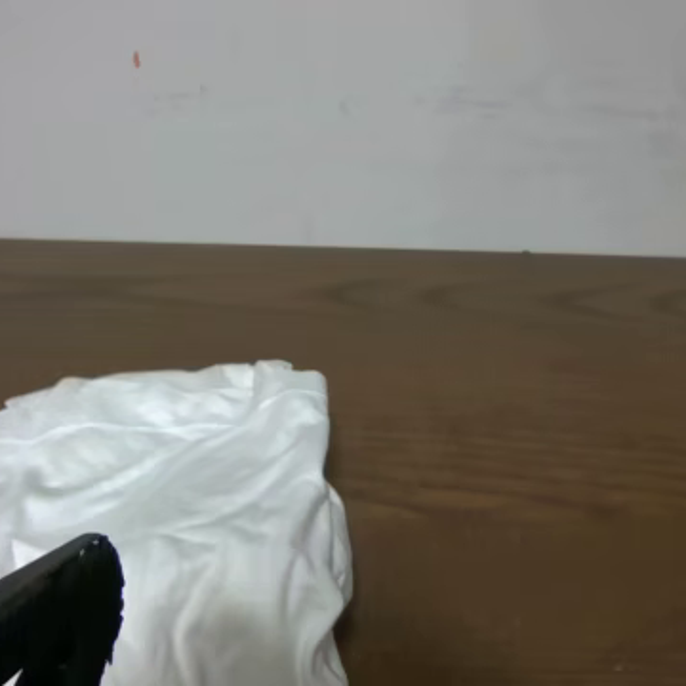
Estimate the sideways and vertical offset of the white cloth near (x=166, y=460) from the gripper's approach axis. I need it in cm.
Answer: 11.0 to the left; 10.3 down
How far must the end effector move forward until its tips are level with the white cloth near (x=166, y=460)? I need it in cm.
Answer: 16.3
